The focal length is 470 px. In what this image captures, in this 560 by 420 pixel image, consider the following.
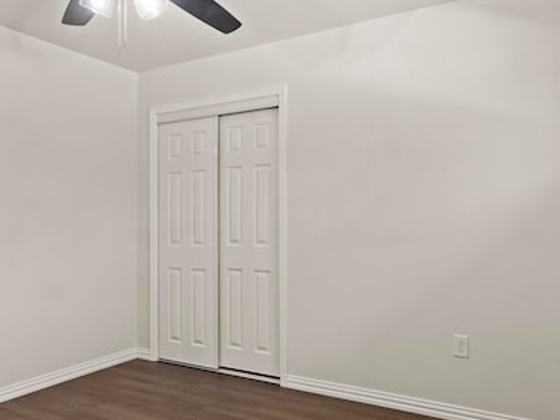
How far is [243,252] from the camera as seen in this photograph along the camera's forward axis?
141 inches

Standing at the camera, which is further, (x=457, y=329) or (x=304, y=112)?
(x=304, y=112)

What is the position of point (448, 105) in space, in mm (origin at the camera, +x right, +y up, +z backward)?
(999, 619, -2772)

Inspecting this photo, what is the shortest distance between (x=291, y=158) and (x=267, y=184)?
0.98ft

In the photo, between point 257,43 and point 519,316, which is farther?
point 257,43

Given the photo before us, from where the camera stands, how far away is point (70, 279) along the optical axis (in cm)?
349

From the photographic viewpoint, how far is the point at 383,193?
296cm

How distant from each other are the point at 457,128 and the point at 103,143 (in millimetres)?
2665

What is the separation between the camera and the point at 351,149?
10.1ft

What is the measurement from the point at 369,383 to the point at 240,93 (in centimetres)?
224

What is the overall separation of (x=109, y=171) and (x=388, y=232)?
7.51 feet

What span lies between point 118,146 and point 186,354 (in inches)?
71.0

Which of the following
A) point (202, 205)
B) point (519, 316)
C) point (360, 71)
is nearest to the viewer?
point (519, 316)

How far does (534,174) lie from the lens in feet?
8.31

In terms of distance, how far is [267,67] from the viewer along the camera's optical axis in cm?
342

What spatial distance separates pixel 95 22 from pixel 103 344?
2.40 metres

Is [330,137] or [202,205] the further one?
[202,205]

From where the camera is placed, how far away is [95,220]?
12.1ft

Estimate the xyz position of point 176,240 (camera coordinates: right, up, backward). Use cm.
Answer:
(-86, -26, -388)

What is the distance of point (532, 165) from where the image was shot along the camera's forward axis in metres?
2.54

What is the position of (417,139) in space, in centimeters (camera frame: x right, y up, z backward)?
(84, 43, -287)

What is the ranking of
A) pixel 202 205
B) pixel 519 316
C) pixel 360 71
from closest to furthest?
1. pixel 519 316
2. pixel 360 71
3. pixel 202 205

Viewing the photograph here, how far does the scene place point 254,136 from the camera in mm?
3539
